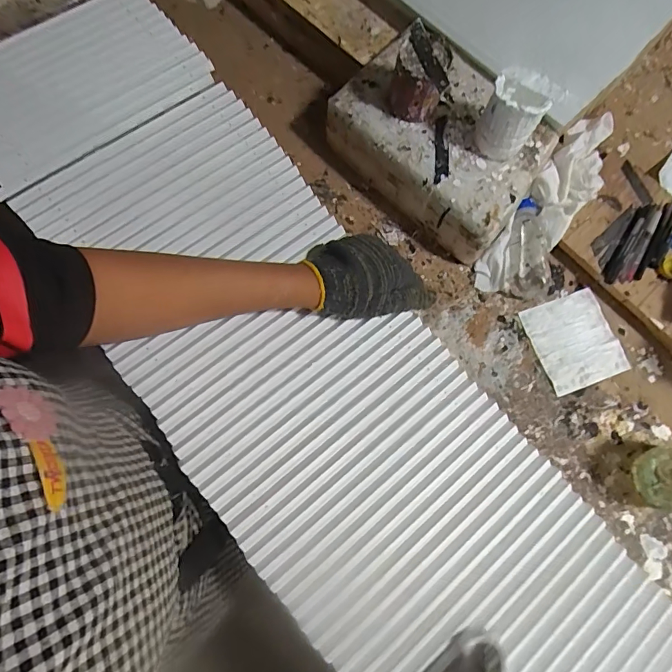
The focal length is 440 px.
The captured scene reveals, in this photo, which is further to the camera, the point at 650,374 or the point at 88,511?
the point at 650,374

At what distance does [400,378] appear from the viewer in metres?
0.487

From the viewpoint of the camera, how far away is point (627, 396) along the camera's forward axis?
0.614 meters

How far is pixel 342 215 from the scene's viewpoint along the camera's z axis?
640 millimetres

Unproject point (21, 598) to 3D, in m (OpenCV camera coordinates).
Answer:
(-0.154, 0.129, 0.218)

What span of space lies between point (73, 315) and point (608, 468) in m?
0.644

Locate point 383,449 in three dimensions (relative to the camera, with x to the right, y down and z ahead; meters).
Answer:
(0.050, 0.120, 0.467)

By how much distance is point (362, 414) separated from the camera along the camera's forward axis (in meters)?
0.476

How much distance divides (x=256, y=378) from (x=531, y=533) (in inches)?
12.99

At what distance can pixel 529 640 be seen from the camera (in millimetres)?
433

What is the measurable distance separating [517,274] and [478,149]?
17.9cm

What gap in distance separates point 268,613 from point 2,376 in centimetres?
117.7

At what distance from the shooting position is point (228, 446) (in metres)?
0.452

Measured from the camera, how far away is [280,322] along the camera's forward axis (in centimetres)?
48.8

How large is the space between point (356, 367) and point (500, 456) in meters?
0.181

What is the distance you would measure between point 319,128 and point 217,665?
1.332 metres

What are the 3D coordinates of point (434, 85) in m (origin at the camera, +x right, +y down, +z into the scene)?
(0.115, -0.292, 0.518)

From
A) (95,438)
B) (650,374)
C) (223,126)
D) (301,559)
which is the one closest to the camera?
(95,438)

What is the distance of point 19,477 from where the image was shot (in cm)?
23.4

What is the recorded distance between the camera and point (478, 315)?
623 millimetres

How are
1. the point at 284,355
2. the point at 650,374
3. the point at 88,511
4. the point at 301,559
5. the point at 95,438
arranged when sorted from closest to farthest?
the point at 88,511 → the point at 95,438 → the point at 301,559 → the point at 284,355 → the point at 650,374

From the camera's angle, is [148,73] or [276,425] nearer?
[276,425]

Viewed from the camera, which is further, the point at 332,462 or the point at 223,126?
the point at 223,126
